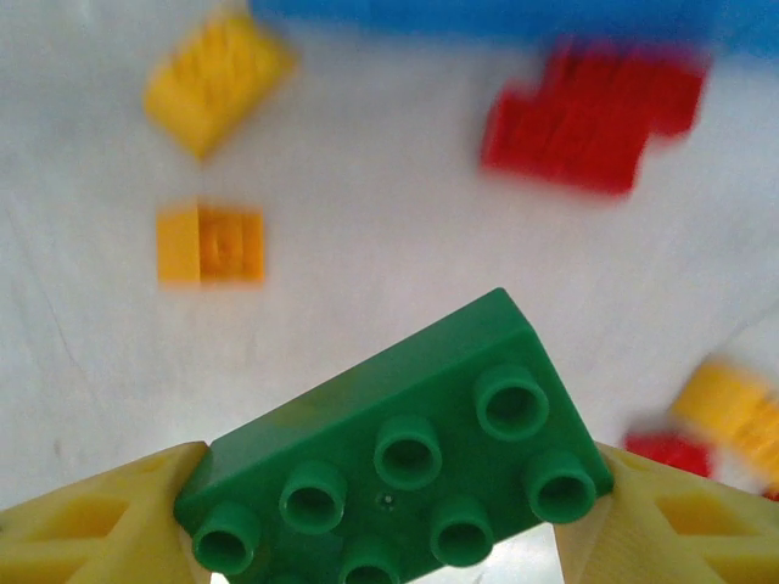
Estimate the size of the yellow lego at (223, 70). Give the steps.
Physical size ≈ 5.7 cm
Edges: (166, 128), (263, 31)
Apparent size = √((263 - 166)² + (128 - 31)²) = 137 px
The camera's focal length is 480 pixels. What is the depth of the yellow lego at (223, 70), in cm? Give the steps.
Depth = focal length · physical size / apparent size = 480 · 5.7 / 137 = 20.0 cm
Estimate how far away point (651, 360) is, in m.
0.225
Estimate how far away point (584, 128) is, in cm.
20.0
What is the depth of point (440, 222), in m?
0.216
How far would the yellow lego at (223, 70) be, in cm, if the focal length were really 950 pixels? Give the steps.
Depth = focal length · physical size / apparent size = 950 · 5.7 / 137 = 39.5 cm
